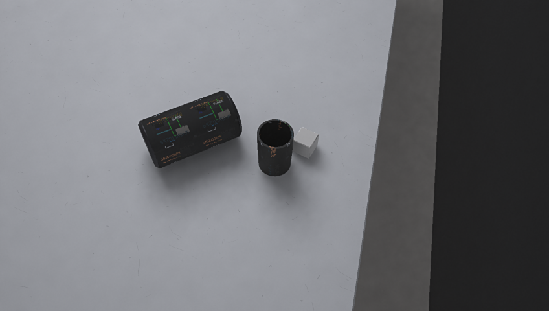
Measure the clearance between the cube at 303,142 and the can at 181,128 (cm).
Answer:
6.9
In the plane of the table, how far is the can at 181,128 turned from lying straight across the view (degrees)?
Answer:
27
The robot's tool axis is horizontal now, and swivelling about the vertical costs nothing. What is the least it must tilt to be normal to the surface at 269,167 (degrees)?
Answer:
1
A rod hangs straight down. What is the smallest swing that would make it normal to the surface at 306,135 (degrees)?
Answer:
0
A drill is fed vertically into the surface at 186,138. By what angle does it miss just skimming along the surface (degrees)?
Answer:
37
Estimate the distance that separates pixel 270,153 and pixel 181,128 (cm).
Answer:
11.6
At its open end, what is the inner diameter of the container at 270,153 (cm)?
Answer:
4.0
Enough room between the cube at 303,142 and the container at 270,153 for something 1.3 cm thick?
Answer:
no
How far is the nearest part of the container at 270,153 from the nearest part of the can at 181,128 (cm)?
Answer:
3.1
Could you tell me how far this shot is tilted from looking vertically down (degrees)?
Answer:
34
